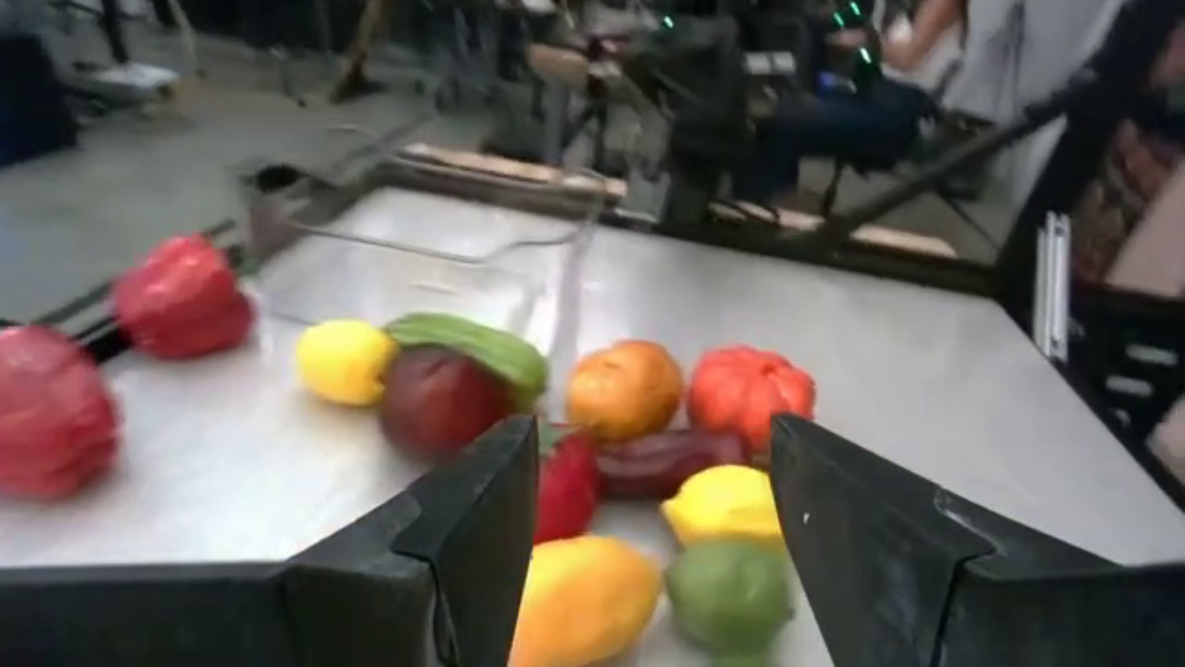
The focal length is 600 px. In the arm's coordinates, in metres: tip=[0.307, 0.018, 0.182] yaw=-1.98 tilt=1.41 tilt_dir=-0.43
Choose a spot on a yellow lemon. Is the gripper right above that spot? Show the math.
Yellow lemon: pixel (347, 351)
Spot straight below the gripper: below the image
Offset right in the image ≈ -0.149 m
Offset up in the image ≈ 0.232 m
Image right, in the arm's axes = (cos(yaw), sin(yaw)) = (cos(-1.98), sin(-1.98)) = (-0.398, -0.917)
Image up, in the arm's axes = (-sin(yaw), cos(yaw)) = (0.917, -0.398)
Move = offset right · image right + offset up · image up = -0.149 · (-0.398, -0.917) + 0.232 · (0.917, -0.398) = (0.272, 0.044) m
New position = tip + move = (0.307, 0.018) + (0.272, 0.044) = (0.579, 0.062) m
Length of the move = √(0.272² + 0.044²) = 0.276 m
Lined up (within 0.02 m)? 0.276 ≥ 0.02, so no
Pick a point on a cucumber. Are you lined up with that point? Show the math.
Cucumber: pixel (504, 352)
Spot straight below the gripper: below the image
Offset right in the image ≈ -0.054 m
Offset up in the image ≈ 0.250 m
Image right, in the arm's axes = (cos(yaw), sin(yaw)) = (cos(-1.98), sin(-1.98)) = (-0.398, -0.917)
Image up, in the arm's axes = (-sin(yaw), cos(yaw)) = (0.917, -0.398)
Move = offset right · image right + offset up · image up = -0.054 · (-0.398, -0.917) + 0.250 · (0.917, -0.398) = (0.251, -0.050) m
New position = tip + move = (0.307, 0.018) + (0.251, -0.050) = (0.558, -0.032) m
Length of the move = √(0.251² + (-0.050)²) = 0.256 m
Lined up (within 0.02 m)? 0.256 ≥ 0.02, so no
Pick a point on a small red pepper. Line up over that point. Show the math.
Small red pepper: pixel (182, 306)
Spot straight below the gripper: below the image
Offset right in the image ≈ -0.261 m
Offset up in the image ≈ 0.253 m
Image right, in the arm's axes = (cos(yaw), sin(yaw)) = (cos(-1.98), sin(-1.98)) = (-0.398, -0.917)
Image up, in the arm's axes = (-sin(yaw), cos(yaw)) = (0.917, -0.398)
Move = offset right · image right + offset up · image up = -0.261 · (-0.398, -0.917) + 0.253 · (0.917, -0.398) = (0.336, 0.139) m
New position = tip + move = (0.307, 0.018) + (0.336, 0.139) = (0.643, 0.157) m
Length of the move = √(0.336² + 0.139²) = 0.364 m
Already lined up (within 0.02 m)? 0.364 ≥ 0.02, so no
